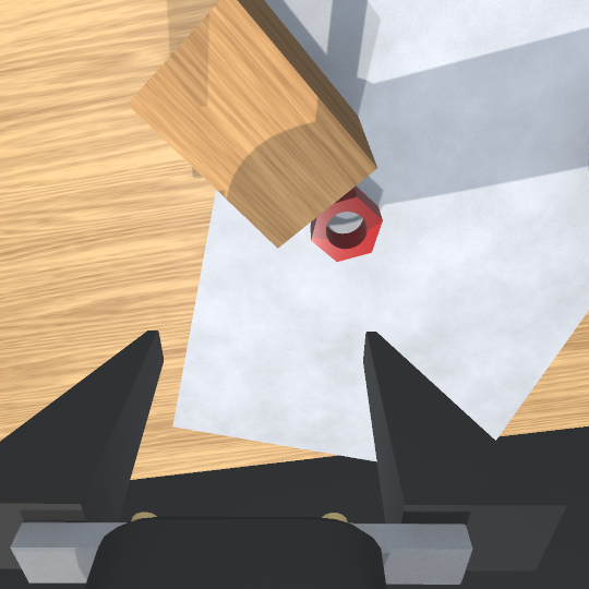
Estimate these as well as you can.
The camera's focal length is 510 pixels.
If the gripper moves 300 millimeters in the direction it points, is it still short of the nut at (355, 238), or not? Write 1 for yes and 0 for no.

0

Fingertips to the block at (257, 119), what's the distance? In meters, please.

0.101 meters.

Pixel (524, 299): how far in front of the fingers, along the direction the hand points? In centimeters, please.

17.6 centimeters.

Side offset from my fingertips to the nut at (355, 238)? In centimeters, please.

4.7 centimeters to the right.

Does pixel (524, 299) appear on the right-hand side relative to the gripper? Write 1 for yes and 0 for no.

1

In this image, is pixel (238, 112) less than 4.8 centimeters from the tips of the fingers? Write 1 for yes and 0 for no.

0

